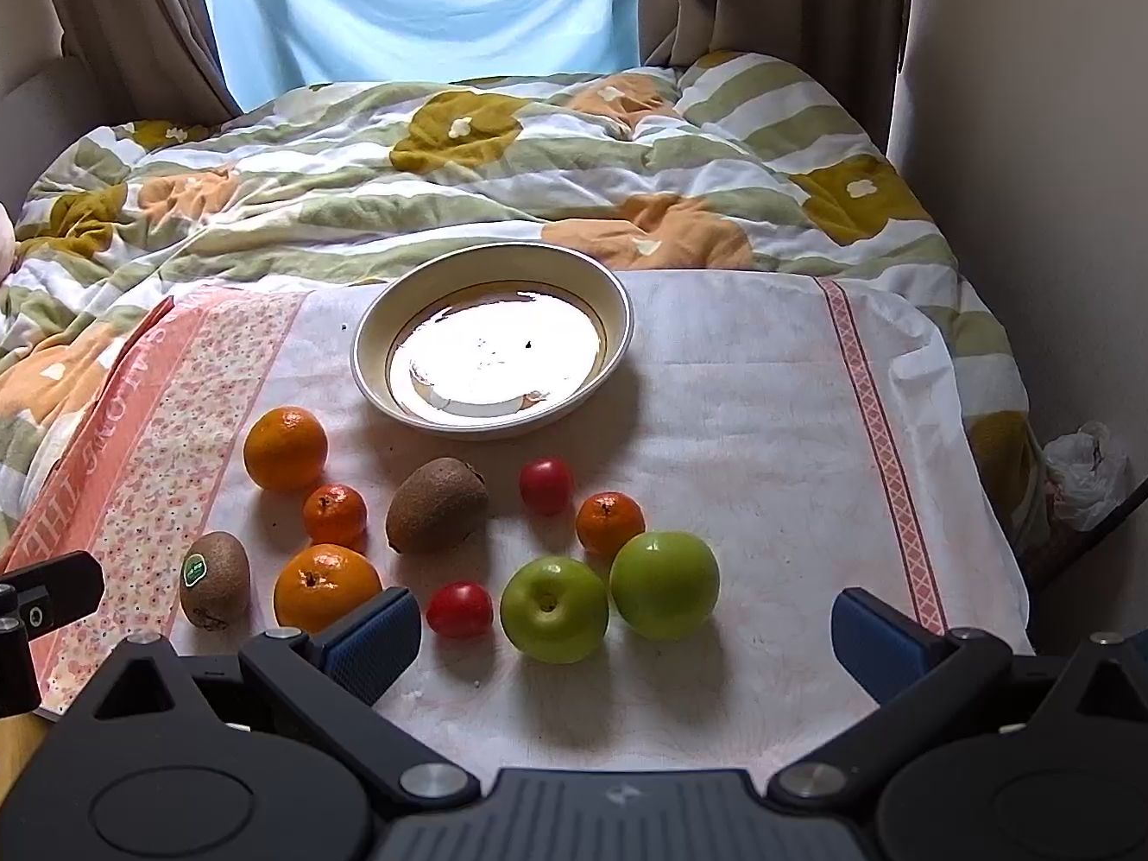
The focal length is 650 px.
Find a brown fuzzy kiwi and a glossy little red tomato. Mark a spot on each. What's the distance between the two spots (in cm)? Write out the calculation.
Brown fuzzy kiwi: pixel (435, 503), depth ≈ 33.7 cm
Glossy little red tomato: pixel (547, 484), depth ≈ 36.6 cm
Gap across the image ≈ 5.9 cm
Depth gap = 36.6 − 33.7 = 2.9 cm
Distance = √(gap across the image² + depth gap²) = √(5.9² + 2.9²) = 6.6 cm
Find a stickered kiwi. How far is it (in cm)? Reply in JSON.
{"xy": [215, 578], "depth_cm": 30.8}
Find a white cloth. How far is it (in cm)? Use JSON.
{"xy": [767, 446], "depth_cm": 40.9}
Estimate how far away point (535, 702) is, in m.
0.31
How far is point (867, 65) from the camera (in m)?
1.23
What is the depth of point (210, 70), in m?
1.23
